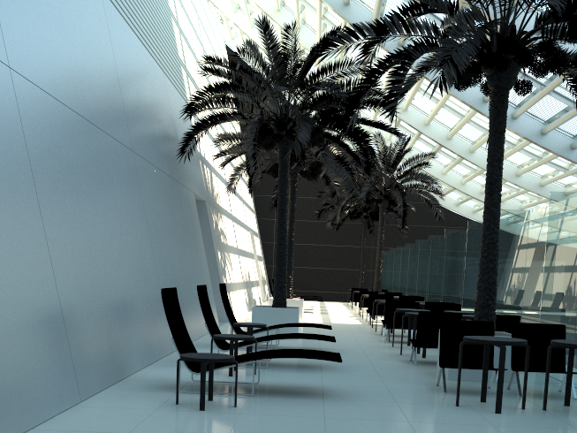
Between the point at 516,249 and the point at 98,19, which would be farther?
the point at 516,249

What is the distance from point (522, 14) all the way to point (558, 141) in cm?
682

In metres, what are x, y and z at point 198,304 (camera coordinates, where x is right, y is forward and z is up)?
(-1.90, 16.25, -1.84)

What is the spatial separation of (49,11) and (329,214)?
32.4 metres

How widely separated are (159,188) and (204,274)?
4004 mm

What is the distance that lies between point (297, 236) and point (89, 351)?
33584 millimetres

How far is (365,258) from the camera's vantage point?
4149 cm

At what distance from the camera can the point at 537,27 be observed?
37.1 ft

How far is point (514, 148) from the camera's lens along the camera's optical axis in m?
25.8

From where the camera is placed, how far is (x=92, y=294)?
8.80 meters

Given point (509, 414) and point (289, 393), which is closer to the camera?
point (509, 414)

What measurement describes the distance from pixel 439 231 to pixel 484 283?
3084 cm

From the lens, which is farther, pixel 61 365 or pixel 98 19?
pixel 98 19

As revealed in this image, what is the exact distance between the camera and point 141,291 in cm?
1130

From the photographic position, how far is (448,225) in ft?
136

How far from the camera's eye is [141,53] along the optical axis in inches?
616

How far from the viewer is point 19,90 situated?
26.2ft

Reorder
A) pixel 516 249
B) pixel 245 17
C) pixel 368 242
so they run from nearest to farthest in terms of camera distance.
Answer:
pixel 516 249 → pixel 245 17 → pixel 368 242

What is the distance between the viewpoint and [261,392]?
28.5 ft

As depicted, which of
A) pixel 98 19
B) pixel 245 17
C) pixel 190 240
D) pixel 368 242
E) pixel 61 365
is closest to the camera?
pixel 61 365

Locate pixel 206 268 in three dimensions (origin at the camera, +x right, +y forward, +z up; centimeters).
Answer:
(-196, 1857, -124)

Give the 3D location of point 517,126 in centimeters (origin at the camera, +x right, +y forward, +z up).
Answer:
(657, 2293, 251)

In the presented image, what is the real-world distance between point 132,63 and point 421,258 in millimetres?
13121
